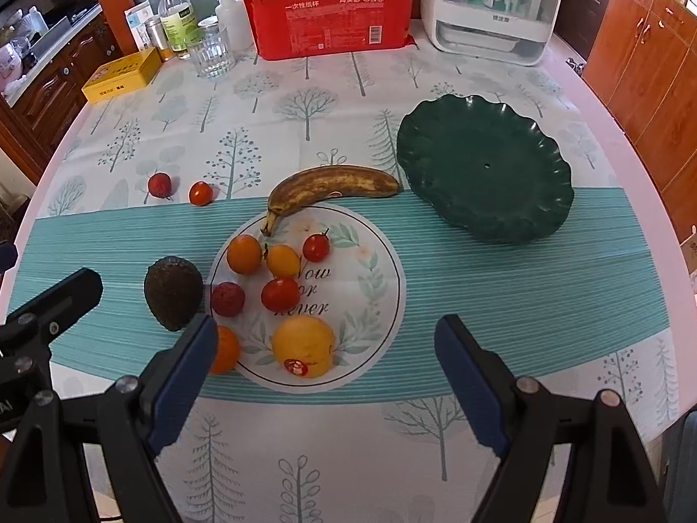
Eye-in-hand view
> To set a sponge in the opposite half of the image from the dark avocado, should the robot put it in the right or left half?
right
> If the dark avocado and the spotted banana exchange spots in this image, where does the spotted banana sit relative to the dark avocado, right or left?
left
